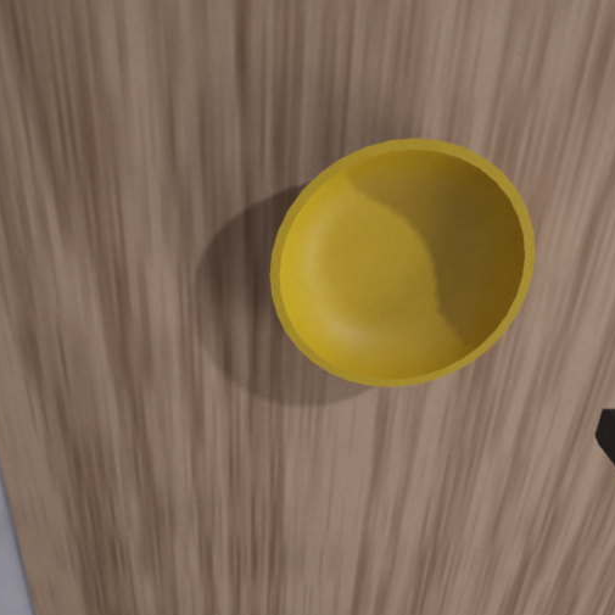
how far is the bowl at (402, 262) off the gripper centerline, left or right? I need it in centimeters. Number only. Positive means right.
+4.0

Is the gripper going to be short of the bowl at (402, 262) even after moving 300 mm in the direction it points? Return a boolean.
false

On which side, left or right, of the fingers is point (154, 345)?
left

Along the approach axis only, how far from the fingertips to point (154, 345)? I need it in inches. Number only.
4.3

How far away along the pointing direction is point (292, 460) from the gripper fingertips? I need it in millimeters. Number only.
111

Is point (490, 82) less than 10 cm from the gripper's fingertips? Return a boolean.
false

